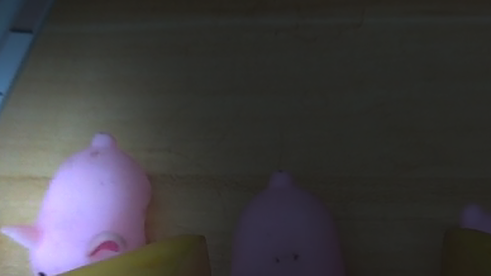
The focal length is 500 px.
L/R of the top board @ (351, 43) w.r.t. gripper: right
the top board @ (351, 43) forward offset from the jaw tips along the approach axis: 117 mm
